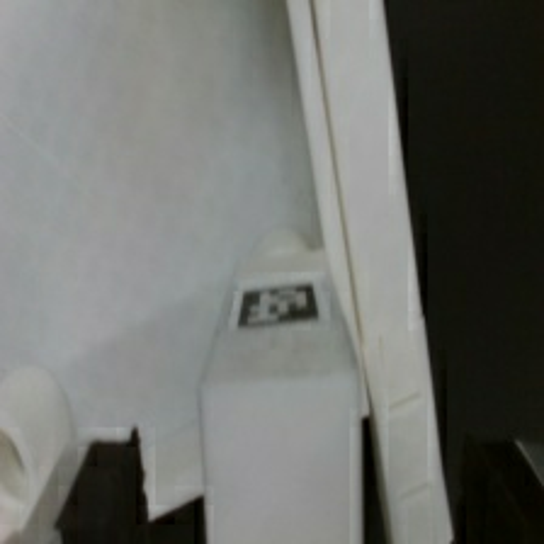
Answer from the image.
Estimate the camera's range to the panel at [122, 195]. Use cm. Around 15.4 cm.
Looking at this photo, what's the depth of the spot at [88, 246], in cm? About 15.7 cm from the camera.
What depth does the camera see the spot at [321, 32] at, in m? The camera is 0.119 m from the spot at [321, 32].
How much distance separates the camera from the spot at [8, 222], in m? Roughly 0.157 m from the viewpoint.
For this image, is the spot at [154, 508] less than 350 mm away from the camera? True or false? True
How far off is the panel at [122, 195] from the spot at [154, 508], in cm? The distance is about 6.9 cm.
